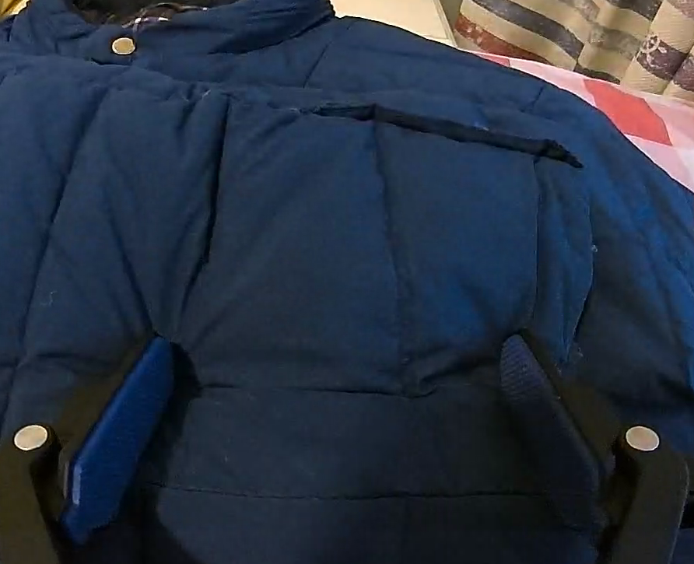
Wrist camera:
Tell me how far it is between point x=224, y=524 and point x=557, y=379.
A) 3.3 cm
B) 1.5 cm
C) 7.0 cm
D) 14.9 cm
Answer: C
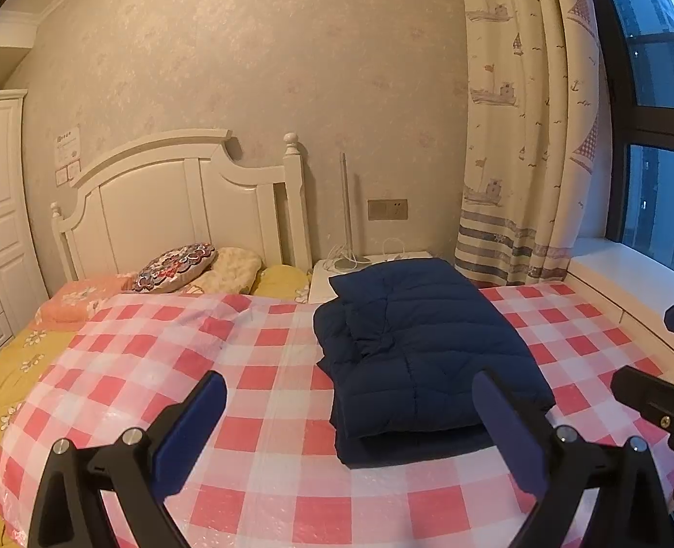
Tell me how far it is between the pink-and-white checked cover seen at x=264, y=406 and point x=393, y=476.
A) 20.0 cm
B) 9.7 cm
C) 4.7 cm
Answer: A
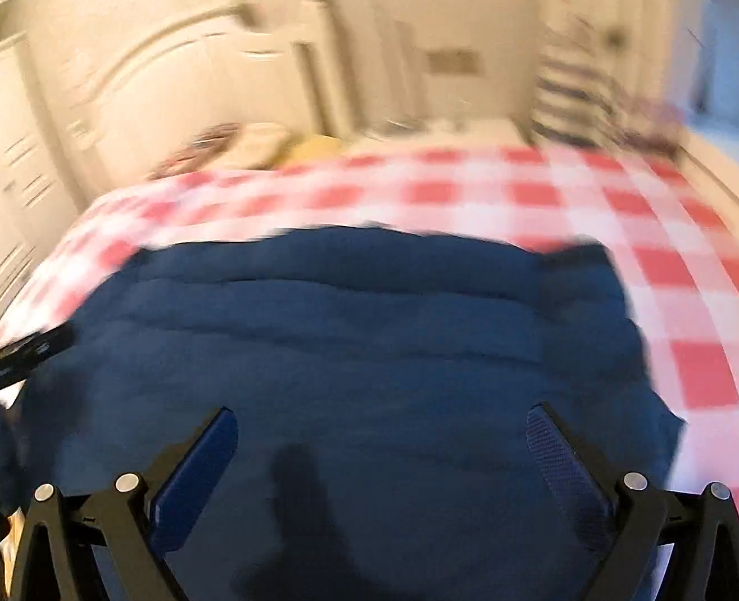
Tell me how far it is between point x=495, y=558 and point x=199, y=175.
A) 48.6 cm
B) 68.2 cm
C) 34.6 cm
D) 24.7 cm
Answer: B
